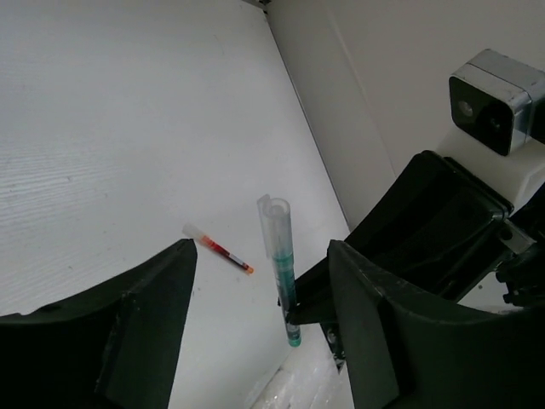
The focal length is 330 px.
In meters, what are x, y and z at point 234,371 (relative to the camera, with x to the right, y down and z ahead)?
(-0.055, 0.222, 0.453)

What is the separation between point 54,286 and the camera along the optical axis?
0.310 meters

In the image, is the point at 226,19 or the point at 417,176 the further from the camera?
the point at 226,19

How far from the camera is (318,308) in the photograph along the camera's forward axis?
0.189 meters

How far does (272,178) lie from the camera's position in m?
0.669

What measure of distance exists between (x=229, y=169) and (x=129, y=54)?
22.2cm

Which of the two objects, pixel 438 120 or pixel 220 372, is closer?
pixel 220 372

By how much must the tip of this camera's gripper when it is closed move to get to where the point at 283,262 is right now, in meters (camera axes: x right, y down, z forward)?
(0.010, 0.008, 0.004)

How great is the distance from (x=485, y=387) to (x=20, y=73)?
443mm

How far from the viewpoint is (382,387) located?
7.9 centimetres

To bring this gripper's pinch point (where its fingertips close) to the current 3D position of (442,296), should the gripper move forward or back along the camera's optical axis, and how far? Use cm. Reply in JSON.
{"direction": "forward", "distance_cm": 4.9}

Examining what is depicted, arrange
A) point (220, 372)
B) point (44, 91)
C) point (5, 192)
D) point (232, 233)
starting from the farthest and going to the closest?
point (232, 233) → point (220, 372) → point (44, 91) → point (5, 192)

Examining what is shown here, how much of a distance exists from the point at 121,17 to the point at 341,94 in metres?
0.589

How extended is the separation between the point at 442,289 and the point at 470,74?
12.0 cm

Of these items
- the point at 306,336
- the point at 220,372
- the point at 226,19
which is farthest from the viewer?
the point at 226,19

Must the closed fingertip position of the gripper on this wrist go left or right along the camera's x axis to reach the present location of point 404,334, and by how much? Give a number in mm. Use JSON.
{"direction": "right", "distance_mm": 31}

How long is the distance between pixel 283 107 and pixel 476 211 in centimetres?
68.2

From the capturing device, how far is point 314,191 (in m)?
0.805

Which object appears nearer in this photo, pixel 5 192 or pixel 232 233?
pixel 5 192

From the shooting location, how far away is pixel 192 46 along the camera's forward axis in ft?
1.903

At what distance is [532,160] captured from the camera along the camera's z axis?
6.58 inches

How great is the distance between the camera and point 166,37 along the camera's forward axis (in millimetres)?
532

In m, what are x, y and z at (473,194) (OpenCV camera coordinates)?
(0.103, -0.008, 0.171)

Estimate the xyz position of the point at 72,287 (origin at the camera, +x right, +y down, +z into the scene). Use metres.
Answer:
(-0.198, 0.076, 0.322)

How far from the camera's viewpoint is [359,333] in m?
0.099

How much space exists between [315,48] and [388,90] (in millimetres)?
232

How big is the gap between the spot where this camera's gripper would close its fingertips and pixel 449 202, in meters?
0.106
